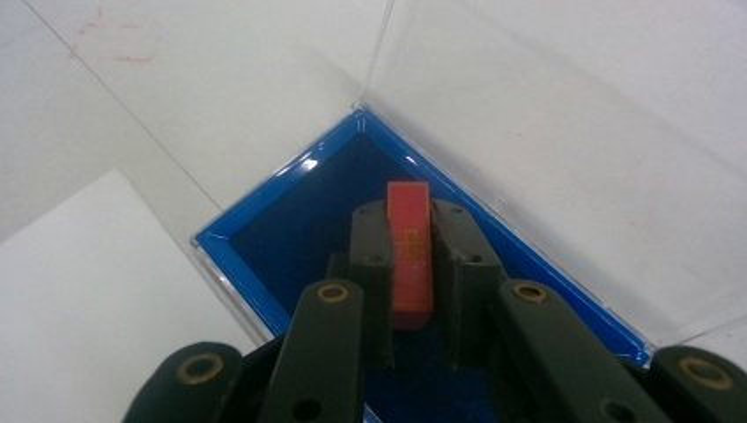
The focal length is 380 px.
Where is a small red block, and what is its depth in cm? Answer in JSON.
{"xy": [407, 196], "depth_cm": 10.4}
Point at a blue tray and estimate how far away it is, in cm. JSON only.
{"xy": [270, 242], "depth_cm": 13.5}
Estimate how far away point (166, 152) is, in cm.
16.9
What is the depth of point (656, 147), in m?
0.167
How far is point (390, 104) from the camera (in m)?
0.178
